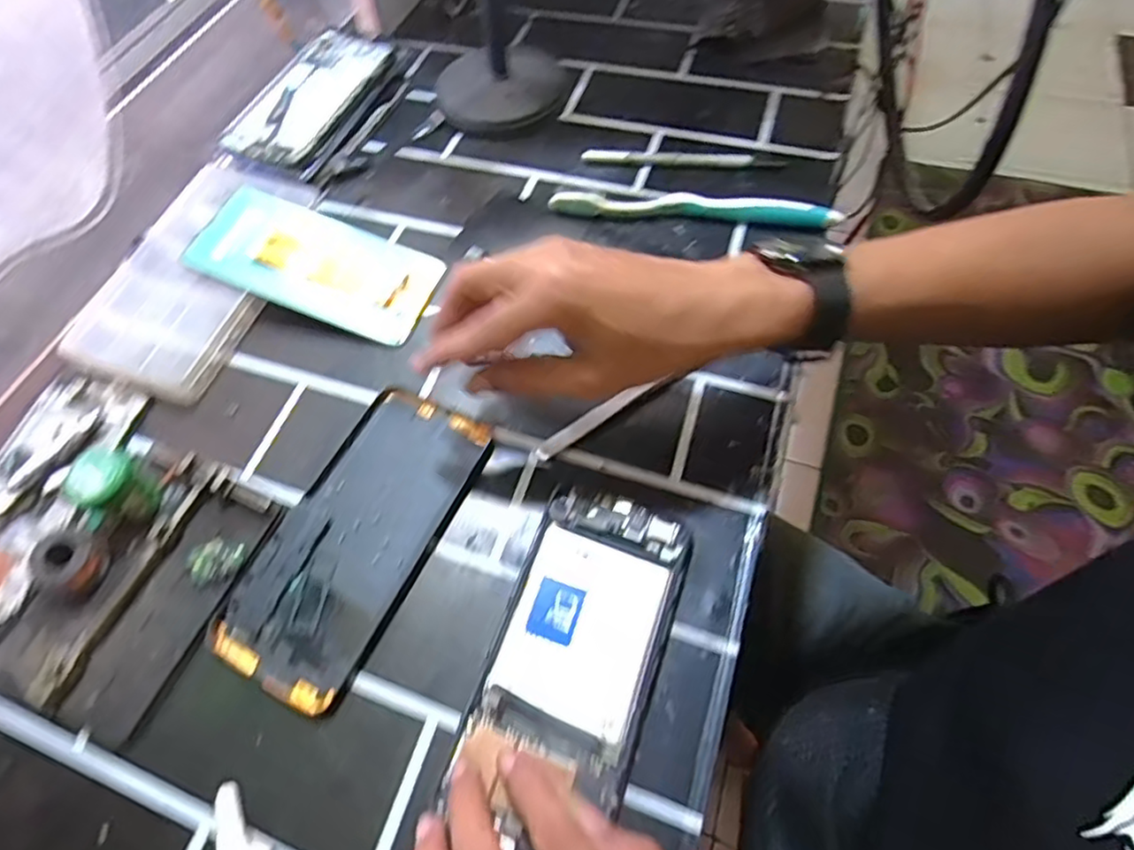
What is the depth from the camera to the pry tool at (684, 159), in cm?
48.4
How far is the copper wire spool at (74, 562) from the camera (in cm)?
34.2
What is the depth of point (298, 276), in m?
0.43
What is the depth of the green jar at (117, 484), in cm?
35.0
